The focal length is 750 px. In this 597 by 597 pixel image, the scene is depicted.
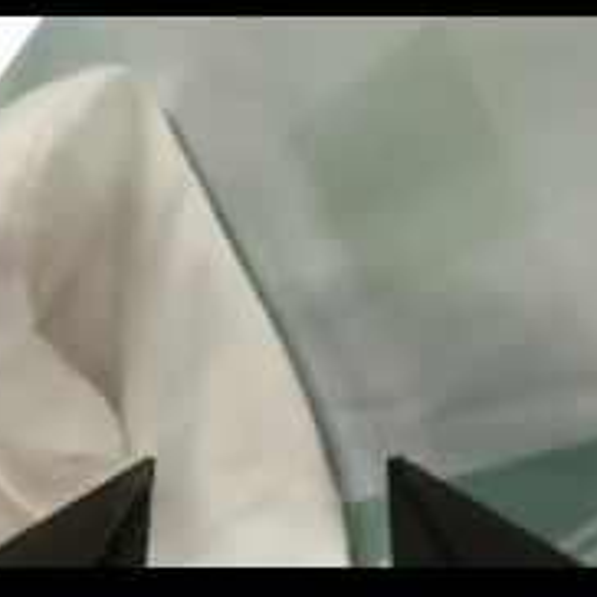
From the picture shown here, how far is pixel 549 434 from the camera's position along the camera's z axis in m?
0.151

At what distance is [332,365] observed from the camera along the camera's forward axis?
176 millimetres

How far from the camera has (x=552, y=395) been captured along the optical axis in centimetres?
14.7

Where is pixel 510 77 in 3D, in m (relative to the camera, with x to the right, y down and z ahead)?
(0.037, -0.039, 0.137)

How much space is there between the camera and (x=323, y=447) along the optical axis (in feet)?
0.603

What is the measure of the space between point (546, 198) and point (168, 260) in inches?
3.60

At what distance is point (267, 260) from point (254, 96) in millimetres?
37

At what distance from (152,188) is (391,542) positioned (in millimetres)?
106

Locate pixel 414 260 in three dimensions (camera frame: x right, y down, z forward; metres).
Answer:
(0.024, -0.008, 0.156)

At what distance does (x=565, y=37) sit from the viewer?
131 mm

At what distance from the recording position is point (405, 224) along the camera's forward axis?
0.155 m

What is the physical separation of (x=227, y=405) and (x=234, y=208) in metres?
0.049

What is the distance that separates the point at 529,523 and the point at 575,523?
0.033 ft

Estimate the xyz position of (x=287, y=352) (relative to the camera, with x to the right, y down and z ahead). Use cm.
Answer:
(-0.3, 1.3, 18.3)

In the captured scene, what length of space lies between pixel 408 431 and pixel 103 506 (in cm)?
6.9

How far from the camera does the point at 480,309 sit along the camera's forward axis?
15.0 cm

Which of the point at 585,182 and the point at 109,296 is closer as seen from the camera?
the point at 585,182

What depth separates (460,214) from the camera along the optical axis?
14.8 centimetres

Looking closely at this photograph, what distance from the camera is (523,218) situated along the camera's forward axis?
0.142 meters
